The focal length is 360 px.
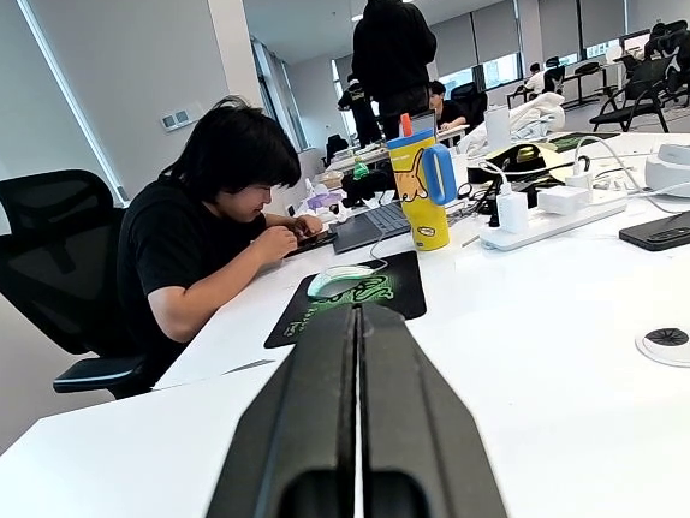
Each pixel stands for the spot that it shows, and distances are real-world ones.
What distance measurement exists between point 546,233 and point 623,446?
0.414 m

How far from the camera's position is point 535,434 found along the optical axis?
0.255 m

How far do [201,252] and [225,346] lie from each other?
323 mm

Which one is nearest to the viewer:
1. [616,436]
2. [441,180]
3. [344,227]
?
[616,436]

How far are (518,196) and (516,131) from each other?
3.499ft

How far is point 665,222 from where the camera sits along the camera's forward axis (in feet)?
1.621

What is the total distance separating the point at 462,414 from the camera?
0.191 feet

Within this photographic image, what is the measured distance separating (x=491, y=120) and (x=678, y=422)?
1.329m

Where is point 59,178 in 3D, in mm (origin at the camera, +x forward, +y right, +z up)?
(1089, -820, 229)

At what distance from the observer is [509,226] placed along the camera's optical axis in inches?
23.29

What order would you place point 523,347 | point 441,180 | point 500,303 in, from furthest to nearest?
point 441,180 > point 500,303 > point 523,347

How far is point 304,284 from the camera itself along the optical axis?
731 millimetres

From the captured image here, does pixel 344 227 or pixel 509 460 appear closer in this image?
pixel 509 460

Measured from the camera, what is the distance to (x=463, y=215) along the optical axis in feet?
2.760

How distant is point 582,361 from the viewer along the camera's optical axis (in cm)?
31.0

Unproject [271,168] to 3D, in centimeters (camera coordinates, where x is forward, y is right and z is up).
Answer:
(89.5, -17.6, 21.4)

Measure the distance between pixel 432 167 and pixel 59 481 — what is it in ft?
2.105

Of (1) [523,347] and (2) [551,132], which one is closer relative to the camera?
(1) [523,347]

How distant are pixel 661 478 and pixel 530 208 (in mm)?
562

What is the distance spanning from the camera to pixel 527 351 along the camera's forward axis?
0.344m

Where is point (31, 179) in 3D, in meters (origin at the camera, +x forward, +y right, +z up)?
(1.021, -0.844, 0.212)

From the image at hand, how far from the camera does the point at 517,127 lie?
147.5 centimetres

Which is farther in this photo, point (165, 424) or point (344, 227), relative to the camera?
point (344, 227)
